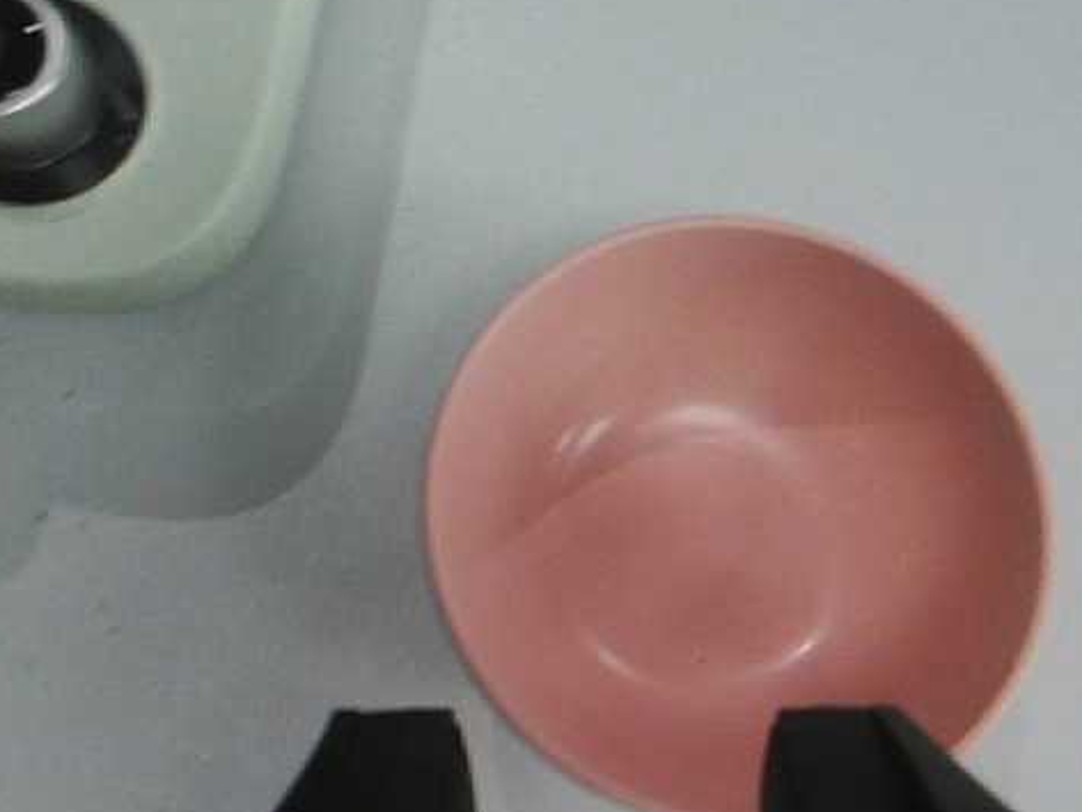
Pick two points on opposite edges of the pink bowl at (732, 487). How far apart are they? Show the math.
Actual size ~ 13.0 cm
Edges: (447, 618), (1011, 404)
Size in the image = sqrt((1011 - 447)**2 + (618 - 404)**2) = 603 px
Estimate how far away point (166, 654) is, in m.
0.285
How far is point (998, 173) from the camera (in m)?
0.329
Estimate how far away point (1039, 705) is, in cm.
29.8
